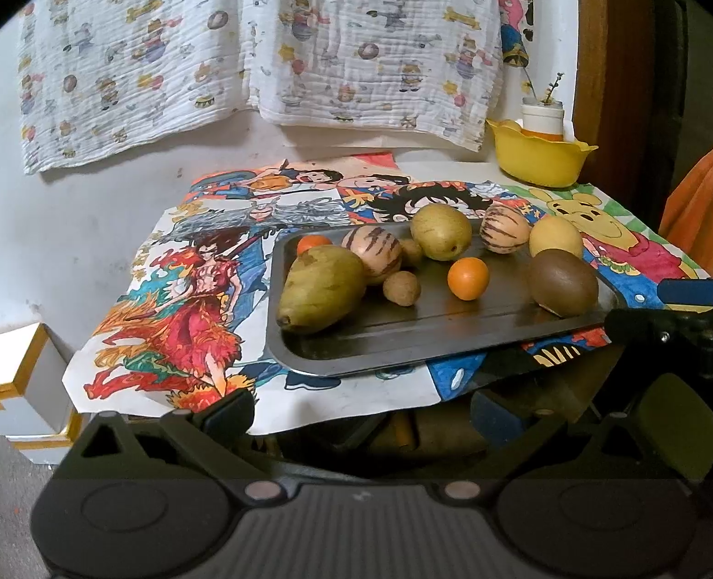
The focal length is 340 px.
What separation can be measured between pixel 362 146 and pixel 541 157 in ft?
1.074

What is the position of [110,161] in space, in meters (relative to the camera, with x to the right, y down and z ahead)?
(-0.478, -0.257, 0.498)

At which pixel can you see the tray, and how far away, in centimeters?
[406,354], 20.2 centimeters

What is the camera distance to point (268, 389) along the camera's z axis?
7.76 inches

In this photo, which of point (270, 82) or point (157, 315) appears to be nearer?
point (157, 315)

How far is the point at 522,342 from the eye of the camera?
22.1 centimetres

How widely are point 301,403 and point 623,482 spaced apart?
0.560ft

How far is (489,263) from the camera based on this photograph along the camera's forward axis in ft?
1.053

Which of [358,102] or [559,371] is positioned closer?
[559,371]

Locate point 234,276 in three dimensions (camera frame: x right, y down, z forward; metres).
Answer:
(-0.117, -0.014, 0.311)

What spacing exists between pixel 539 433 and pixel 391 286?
0.187 m

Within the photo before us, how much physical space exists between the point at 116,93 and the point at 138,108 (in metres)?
0.062

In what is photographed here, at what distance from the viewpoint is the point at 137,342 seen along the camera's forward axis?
221mm

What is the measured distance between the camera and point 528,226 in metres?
0.311

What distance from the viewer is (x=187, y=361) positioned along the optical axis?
0.223 m

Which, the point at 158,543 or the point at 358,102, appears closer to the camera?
the point at 158,543

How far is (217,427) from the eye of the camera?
10.1 cm

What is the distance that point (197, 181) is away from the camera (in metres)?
0.557
